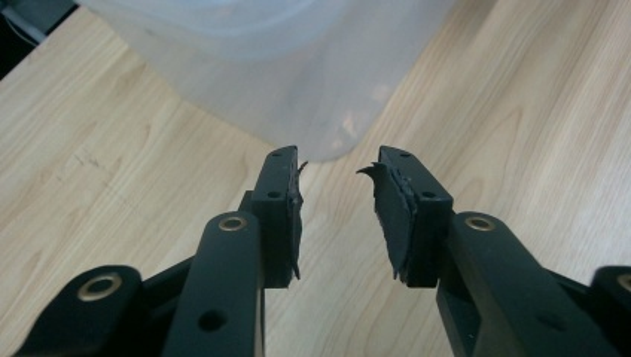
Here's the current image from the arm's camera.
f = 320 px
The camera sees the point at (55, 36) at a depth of 0.36 m.
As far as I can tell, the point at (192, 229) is 0.20 m from the camera.
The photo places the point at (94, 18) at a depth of 0.35 m.
